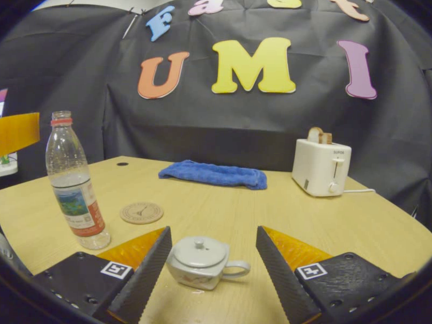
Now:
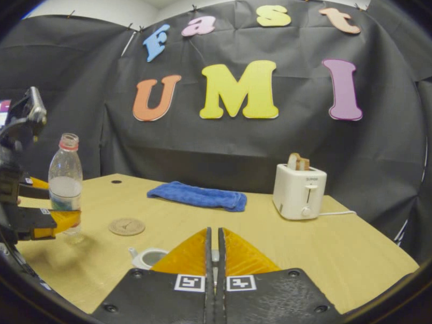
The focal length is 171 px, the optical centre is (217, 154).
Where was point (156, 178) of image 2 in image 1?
[164, 158]
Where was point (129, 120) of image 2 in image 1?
[133, 99]
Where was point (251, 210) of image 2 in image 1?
[273, 188]
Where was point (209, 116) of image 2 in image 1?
[222, 91]
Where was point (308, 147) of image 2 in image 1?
[326, 123]
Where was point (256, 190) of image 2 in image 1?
[273, 168]
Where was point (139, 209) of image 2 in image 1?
[153, 191]
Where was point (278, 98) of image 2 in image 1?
[295, 74]
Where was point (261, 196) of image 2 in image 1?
[280, 173]
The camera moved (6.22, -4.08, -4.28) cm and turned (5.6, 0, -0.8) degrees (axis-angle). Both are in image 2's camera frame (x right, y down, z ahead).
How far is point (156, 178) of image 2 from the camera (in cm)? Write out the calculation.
Match in image 1: (164, 158)
Lens distortion: too large to triangulate
Depth by eye ≈ 84.8 cm
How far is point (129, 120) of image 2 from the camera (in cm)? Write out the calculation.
Match in image 1: (133, 99)
Lens distortion: too large to triangulate
Depth by eye ≈ 91.1 cm
